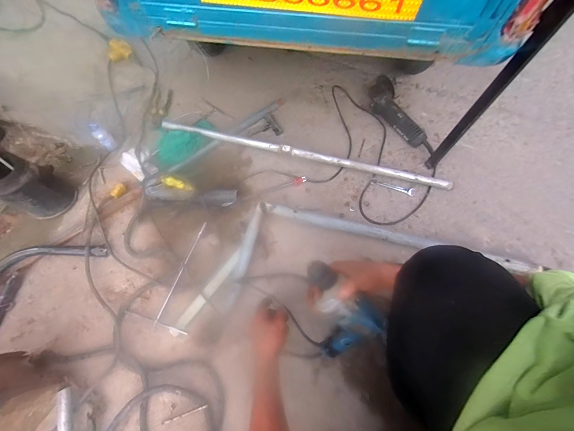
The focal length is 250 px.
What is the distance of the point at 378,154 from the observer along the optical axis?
864 millimetres

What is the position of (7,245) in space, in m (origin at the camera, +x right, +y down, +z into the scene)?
(-0.825, 0.088, 0.743)

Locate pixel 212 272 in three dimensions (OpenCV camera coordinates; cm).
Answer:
(-20.6, 15.9, 69.6)

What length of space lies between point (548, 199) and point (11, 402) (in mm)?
1473

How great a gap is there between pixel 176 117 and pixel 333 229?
69.8cm

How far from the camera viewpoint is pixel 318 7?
0.469m

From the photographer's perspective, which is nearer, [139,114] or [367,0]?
[367,0]

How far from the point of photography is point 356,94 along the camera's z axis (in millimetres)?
977

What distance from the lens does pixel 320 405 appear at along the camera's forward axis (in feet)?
1.893

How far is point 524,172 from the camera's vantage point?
86.3cm

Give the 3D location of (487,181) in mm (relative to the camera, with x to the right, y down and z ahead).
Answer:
(670, -114, 842)

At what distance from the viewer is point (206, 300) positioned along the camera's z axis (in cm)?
66.6

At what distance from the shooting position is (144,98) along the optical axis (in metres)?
0.933

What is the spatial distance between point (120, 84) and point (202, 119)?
337 mm

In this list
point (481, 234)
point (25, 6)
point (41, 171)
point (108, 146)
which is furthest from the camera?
point (25, 6)

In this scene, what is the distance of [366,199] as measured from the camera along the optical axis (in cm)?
80.6

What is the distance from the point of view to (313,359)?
0.615 m

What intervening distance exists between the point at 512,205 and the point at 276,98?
894 mm

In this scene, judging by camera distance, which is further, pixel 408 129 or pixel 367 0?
pixel 408 129

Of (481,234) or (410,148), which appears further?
(410,148)

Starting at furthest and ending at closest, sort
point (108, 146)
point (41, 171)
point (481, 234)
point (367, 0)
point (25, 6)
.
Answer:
point (25, 6) > point (108, 146) > point (481, 234) > point (41, 171) > point (367, 0)

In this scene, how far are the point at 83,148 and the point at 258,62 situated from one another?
28.94 inches

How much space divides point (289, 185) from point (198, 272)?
1.255 ft
